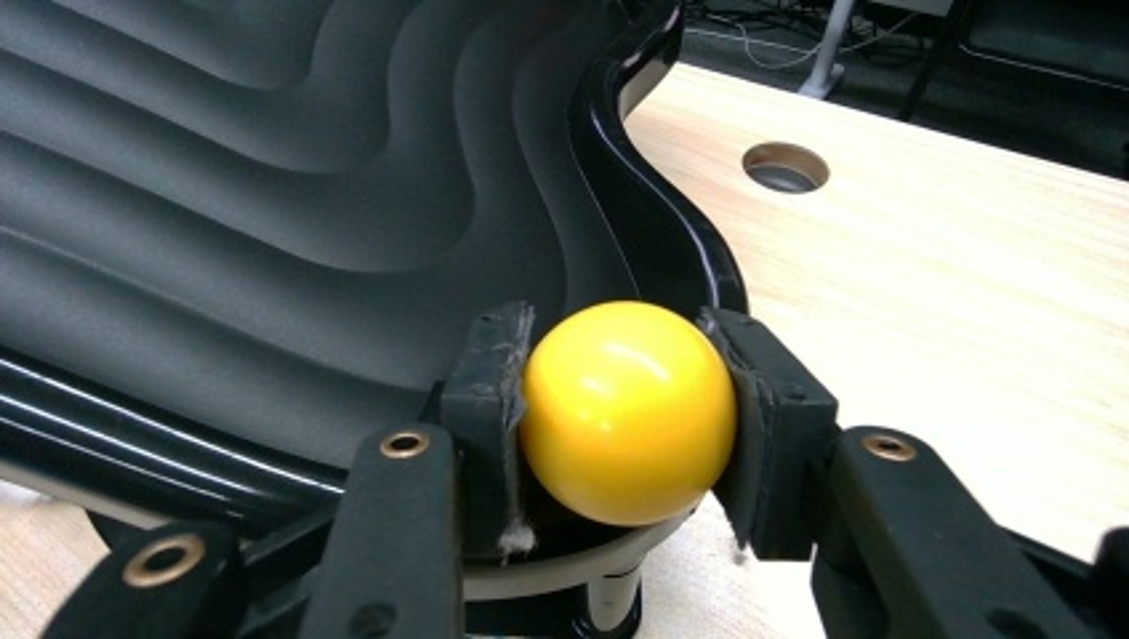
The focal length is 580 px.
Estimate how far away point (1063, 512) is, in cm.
20.7
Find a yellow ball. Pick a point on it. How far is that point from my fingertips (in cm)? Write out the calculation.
Where the fingertips would meet: at (609, 352), depth ≈ 11.2 cm
Yellow ball: at (629, 422), depth ≈ 7.7 cm
Ahead = object depth − fingertip depth = 7.7 − 11.2 = -3.5 cm
Right of the fingertips ≈ 0.0 cm
Down from the fingertips ≈ 0.7 cm
Straight-line distance = √(ahead² + right² + down²) = √((-3.5)² + 0.0² + 0.7²) = 3.6 cm
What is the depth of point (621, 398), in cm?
7.8
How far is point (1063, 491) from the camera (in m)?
0.211
